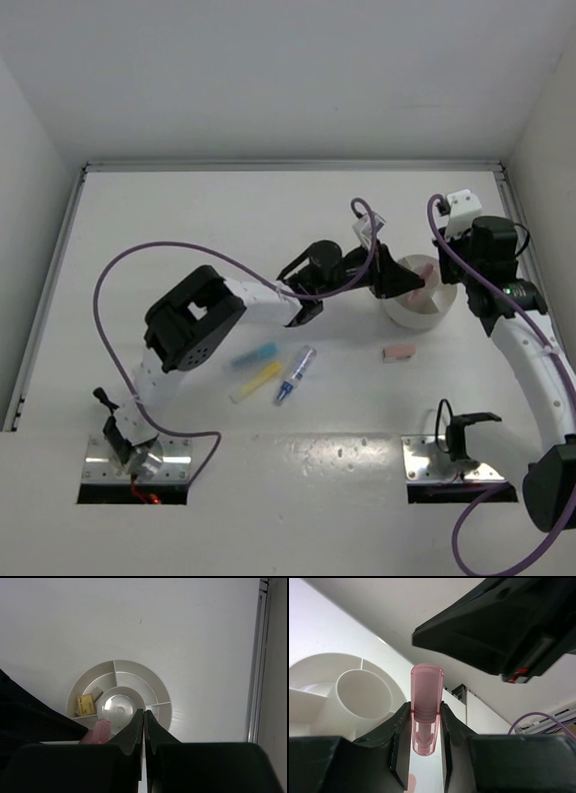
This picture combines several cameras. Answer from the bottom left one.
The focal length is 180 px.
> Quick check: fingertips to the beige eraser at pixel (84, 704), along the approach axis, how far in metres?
0.071 metres
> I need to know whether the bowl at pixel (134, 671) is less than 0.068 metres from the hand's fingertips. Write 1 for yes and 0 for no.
0
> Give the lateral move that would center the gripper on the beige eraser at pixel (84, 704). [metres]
left: 0.088 metres
